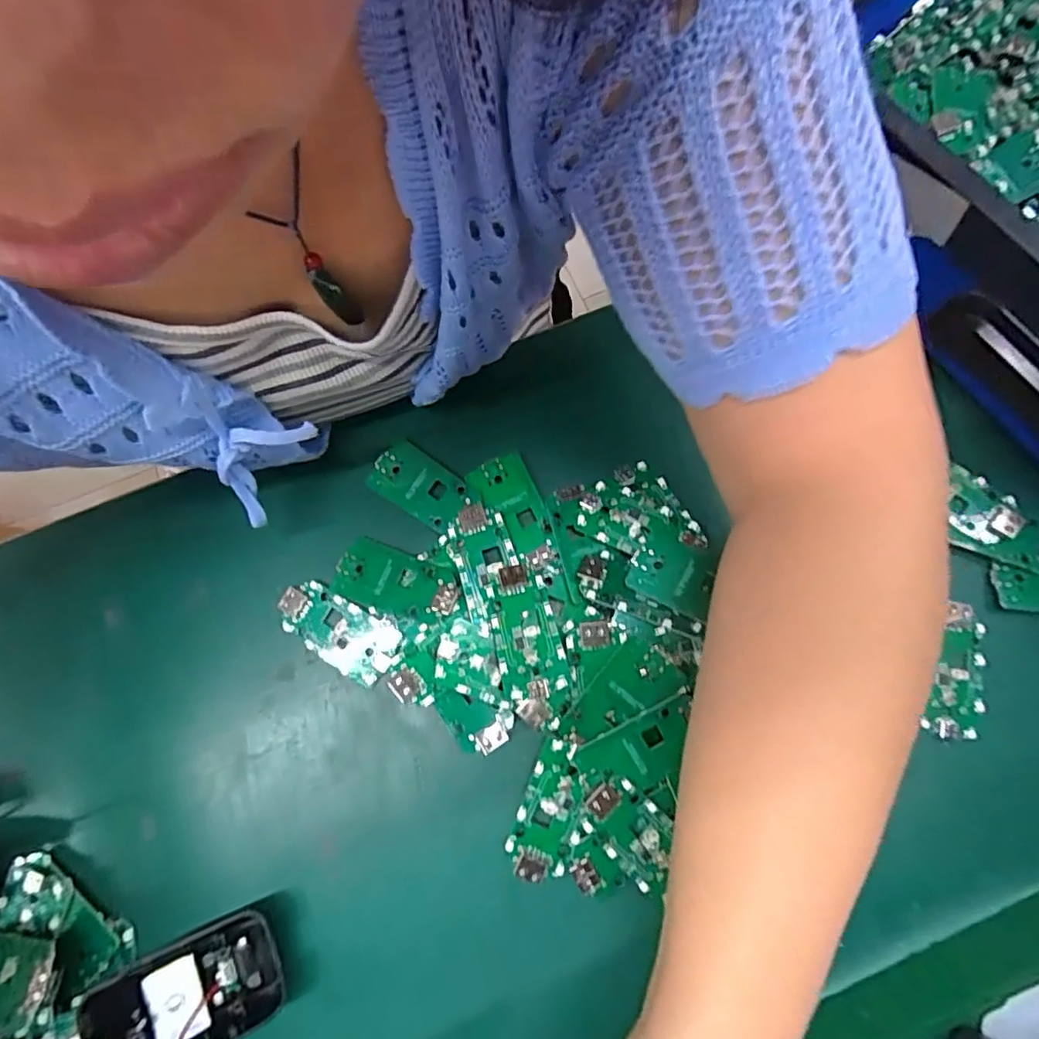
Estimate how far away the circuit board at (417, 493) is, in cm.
31.0
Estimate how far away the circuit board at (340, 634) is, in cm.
29.1
